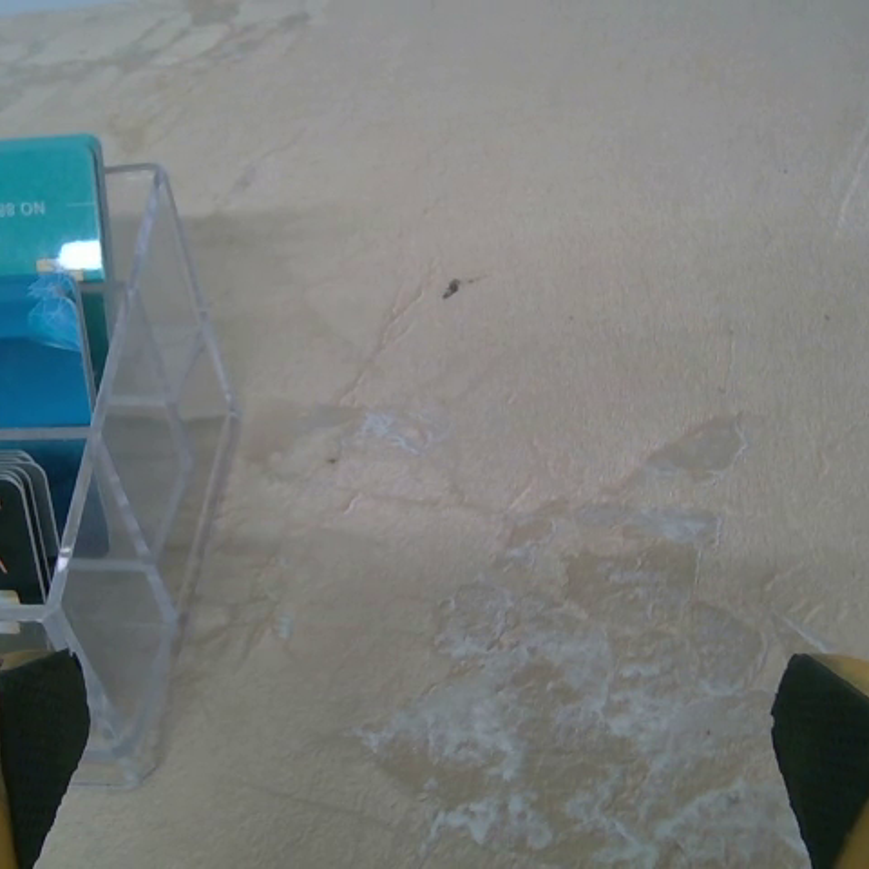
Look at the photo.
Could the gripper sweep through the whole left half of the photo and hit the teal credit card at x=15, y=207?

yes

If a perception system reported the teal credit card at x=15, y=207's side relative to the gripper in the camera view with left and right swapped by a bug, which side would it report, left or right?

right

